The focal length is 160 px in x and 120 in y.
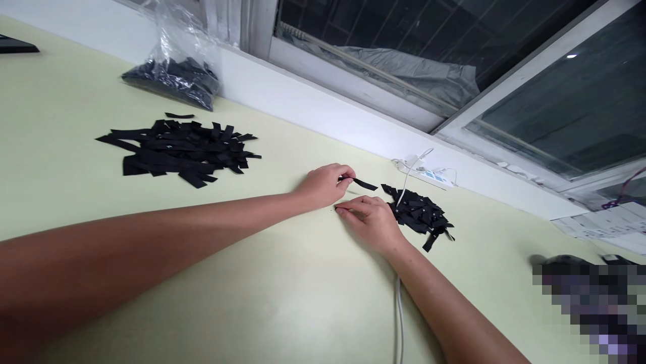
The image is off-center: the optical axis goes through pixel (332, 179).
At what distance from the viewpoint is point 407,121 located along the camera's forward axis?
1.945 ft

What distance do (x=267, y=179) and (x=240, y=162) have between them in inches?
2.77

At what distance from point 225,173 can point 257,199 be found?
128mm

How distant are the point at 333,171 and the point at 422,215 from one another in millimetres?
261

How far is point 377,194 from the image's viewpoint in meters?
0.423

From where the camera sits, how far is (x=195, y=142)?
0.936 ft

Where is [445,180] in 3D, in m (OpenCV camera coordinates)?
(0.424, 0.003, 0.604)

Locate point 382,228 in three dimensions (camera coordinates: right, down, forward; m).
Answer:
(0.077, 0.097, 0.246)

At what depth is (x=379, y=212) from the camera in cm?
25.5

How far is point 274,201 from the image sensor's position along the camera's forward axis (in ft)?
0.693

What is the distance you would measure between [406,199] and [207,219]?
394 mm

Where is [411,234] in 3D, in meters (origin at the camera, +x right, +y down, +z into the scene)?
(0.172, 0.155, 0.348)

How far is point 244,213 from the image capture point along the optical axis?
18.4 cm

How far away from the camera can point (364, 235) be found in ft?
0.843

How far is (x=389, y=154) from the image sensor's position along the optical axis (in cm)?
58.1

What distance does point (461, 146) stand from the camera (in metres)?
0.606
